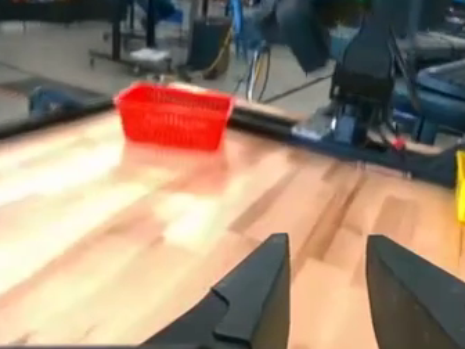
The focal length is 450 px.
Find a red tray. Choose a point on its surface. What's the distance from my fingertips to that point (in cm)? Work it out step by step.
Where the fingertips would meet: at (330, 254), depth ≈ 11.0 cm
Red tray: at (175, 117), depth ≈ 59.3 cm
Ahead = object depth − fingertip depth = 59.3 − 11.0 = 48.3 cm
Right of the fingertips ≈ -16.1 cm
Down from the fingertips ≈ -9.7 cm
Distance = √(ahead² + right² + down²) = √(48.3² + (-16.1)² + (-9.7)²) = 51.8 cm
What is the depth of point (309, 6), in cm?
37.5
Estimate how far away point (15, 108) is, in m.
2.954
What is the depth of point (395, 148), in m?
0.676
